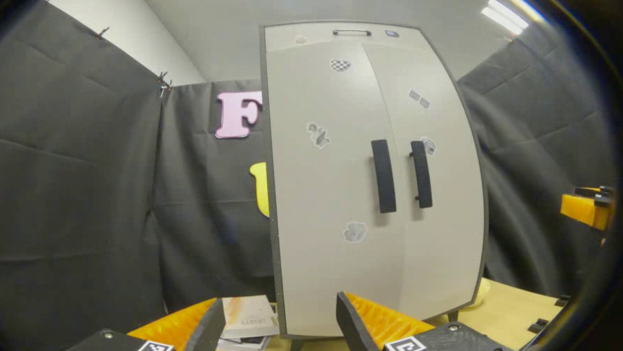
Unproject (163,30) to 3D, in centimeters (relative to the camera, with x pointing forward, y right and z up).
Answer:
(165.0, -158.9, 198.3)

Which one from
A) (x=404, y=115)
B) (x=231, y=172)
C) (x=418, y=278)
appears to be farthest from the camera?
(x=231, y=172)

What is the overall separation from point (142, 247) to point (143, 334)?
0.992 m

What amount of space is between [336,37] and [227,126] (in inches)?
32.54

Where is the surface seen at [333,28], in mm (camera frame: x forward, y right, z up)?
(583, 97, 540)

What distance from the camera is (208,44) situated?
230.2 cm

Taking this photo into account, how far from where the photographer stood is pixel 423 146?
0.436m

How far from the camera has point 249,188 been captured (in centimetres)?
105.8

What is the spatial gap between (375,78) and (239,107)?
36.51 inches

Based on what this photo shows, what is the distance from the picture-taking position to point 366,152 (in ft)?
1.548

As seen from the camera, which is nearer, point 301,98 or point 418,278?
point 418,278

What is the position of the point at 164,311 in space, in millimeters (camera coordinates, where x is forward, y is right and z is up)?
(715, -674, -753)

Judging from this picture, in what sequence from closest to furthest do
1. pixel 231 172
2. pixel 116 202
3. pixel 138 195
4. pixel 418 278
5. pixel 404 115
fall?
1. pixel 418 278
2. pixel 404 115
3. pixel 116 202
4. pixel 138 195
5. pixel 231 172

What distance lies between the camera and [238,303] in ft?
2.394

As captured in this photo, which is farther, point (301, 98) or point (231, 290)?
point (231, 290)

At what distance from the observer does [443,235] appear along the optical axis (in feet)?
1.408

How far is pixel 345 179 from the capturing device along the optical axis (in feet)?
1.518

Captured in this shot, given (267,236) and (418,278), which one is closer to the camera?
(418,278)

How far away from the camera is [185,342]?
6.7 cm

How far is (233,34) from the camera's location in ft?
7.310

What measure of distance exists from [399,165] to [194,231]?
3.119 ft

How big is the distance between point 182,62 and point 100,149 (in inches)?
90.52

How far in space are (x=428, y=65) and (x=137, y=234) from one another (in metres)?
1.322
